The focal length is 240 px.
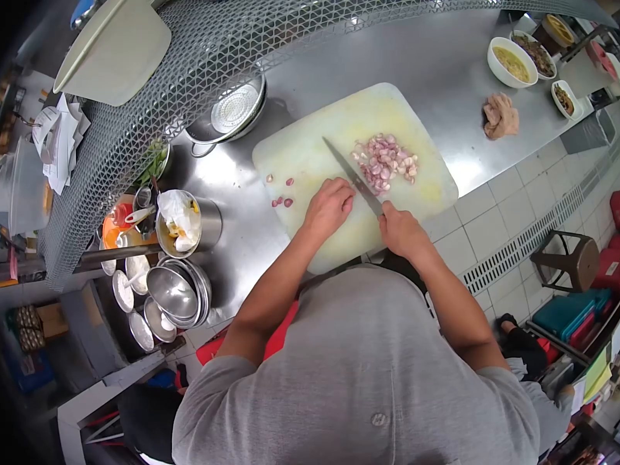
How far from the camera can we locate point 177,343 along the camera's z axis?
1.502 meters

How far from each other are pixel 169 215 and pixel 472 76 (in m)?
0.887

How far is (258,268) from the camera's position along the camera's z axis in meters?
0.576

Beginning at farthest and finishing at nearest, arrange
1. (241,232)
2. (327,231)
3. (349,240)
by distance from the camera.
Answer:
(241,232), (349,240), (327,231)

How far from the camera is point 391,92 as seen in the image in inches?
18.84

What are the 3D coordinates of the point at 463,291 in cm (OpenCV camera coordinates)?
(24.9, 9.9, 32.5)

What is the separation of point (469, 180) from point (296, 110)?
18.13 inches

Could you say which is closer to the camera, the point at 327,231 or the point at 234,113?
the point at 327,231

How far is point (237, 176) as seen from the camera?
586mm

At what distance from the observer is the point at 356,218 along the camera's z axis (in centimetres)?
49.4

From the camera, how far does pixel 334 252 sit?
506 mm

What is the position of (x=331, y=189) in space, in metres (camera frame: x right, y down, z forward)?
(0.041, -0.083, 0.453)

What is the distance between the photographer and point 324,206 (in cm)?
43.5

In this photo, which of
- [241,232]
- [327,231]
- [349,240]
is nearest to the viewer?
[327,231]

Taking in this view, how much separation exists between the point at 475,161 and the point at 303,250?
46.3 cm

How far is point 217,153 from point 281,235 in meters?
0.297

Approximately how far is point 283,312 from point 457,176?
19.08 inches

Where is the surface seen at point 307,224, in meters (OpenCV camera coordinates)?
(-0.004, -0.014, 0.451)

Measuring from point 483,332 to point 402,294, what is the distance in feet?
0.532

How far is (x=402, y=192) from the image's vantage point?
479 millimetres

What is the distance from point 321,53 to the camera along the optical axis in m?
0.528

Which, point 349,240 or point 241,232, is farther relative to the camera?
point 241,232

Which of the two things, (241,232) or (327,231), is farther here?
(241,232)
